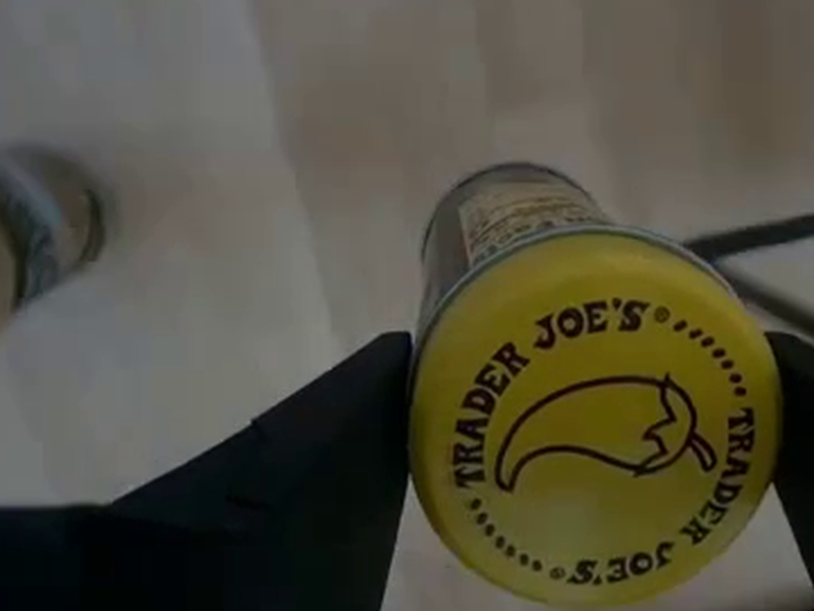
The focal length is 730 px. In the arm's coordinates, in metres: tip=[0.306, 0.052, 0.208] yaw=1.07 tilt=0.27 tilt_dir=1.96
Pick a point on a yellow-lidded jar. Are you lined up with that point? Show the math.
Yellow-lidded jar: pixel (596, 413)
Spot straight below the gripper: (588, 363)
Offset right in the image ≈ -0.005 m
Offset up in the image ≈ 0.001 m
Image right, in the arm's axes = (cos(yaw), sin(yaw)) = (cos(1.07), sin(1.07)) = (0.480, 0.877)
Image up, in the arm's axes = (-sin(yaw), cos(yaw)) = (-0.877, 0.480)
Move = offset right × image right + offset up × image up = -0.005 × (0.480, 0.877) + 0.001 × (-0.877, 0.480) = (-0.003, -0.004) m
New position = tip + move = (0.306, 0.052) + (-0.003, -0.004) = (0.303, 0.048) m
Distance to move = √((-0.003)² + (-0.004)²) = 0.005 m
Lined up (within 0.02 m)? 0.005 < 0.02, so yes
